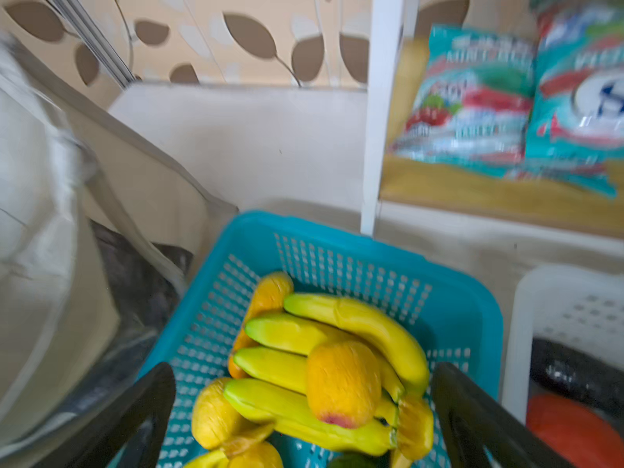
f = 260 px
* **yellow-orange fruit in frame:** Yes.
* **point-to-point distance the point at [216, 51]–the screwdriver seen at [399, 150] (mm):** Not visible.
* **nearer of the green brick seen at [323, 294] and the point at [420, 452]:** Not in the image.
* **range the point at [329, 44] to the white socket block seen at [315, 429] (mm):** No white socket block in view.
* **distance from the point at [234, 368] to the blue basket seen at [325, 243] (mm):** 155
